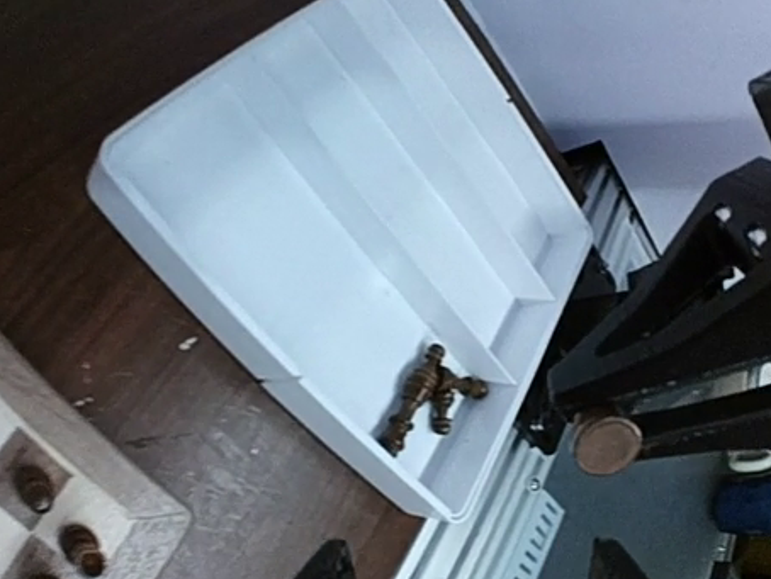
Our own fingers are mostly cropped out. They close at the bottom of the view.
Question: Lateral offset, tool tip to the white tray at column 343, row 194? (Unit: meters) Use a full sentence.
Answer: The left-right offset of the white tray at column 343, row 194 with respect to the end effector is 0.072 m to the left.

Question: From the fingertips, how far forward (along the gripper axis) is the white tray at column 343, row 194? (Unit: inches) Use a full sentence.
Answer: The fingertips would draw even with the white tray at column 343, row 194 after a forward move of 9.3 in.

